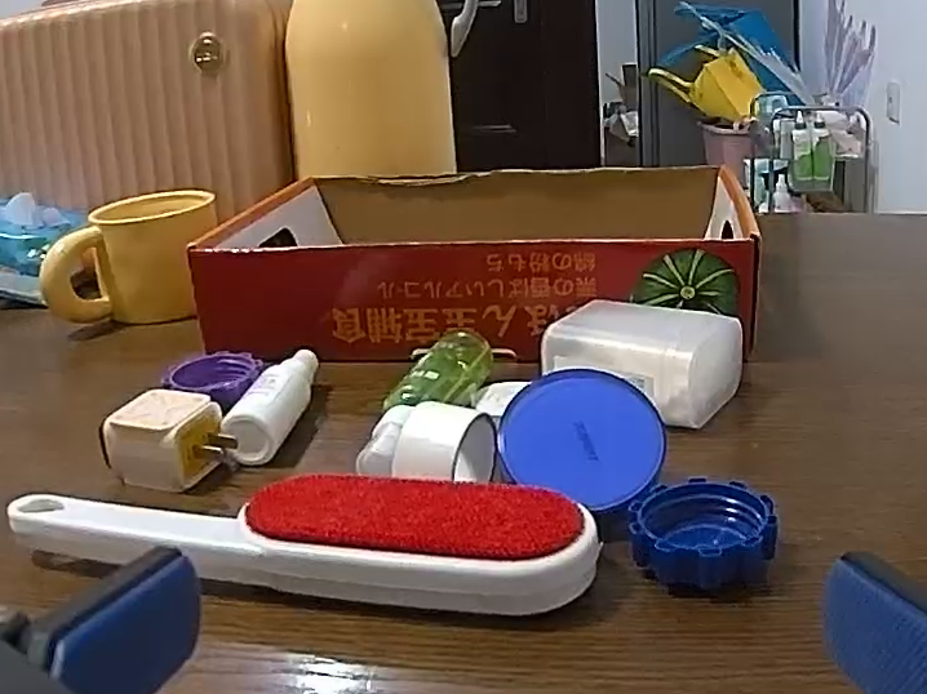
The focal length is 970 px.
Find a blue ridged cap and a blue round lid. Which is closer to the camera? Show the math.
Blue ridged cap: pixel (702, 533), depth: about 34.0 cm
Blue round lid: pixel (580, 435), depth: about 37.8 cm
Compare the depths: 34.0 < 37.8
Answer: blue ridged cap
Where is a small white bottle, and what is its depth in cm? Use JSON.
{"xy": [257, 423], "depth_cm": 42.5}
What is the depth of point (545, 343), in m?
0.47
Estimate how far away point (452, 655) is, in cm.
30.1
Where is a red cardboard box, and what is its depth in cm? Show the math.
Position in the image: (351, 271)
Opposite edges: (191, 272), (757, 261)
Apparent size = sqrt((757 - 191)^2 + (272 - 261)^2) = 566 px
Actual size: about 32.2 cm
Depth = focal length * actual size / apparent size = 970 * 32.2 / 566 = 55.2 cm
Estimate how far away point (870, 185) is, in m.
2.21
